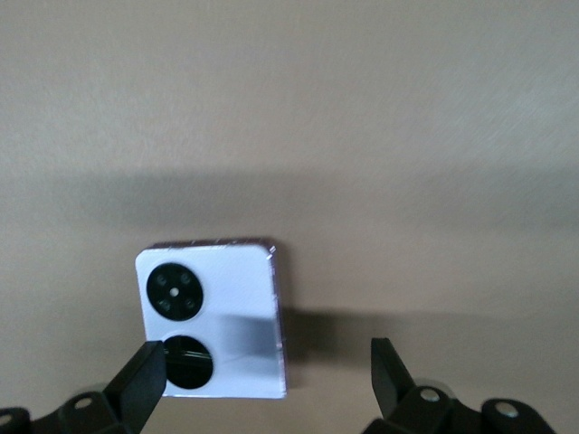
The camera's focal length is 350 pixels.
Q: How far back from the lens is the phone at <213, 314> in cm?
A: 17.0 cm
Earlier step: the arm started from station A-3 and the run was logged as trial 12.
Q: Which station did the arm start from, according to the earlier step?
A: The arm started from station A-3.
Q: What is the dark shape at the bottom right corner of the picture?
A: A black gripper finger
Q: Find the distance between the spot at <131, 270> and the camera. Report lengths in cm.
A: 19.9 cm
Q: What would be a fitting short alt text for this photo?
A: Robot gripper near a white phone-like object
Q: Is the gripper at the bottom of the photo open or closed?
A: Open
